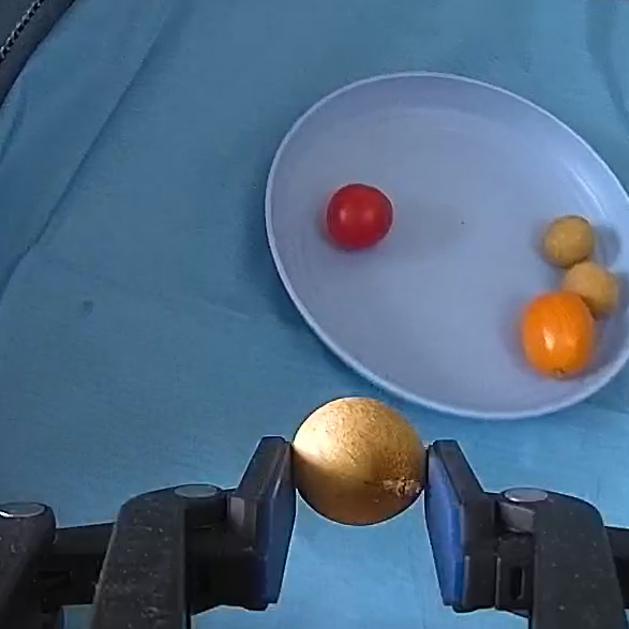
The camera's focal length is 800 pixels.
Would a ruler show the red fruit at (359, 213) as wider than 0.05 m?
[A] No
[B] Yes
A

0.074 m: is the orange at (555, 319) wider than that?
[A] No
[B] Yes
A

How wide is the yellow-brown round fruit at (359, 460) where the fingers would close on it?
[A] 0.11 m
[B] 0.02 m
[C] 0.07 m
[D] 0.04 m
B

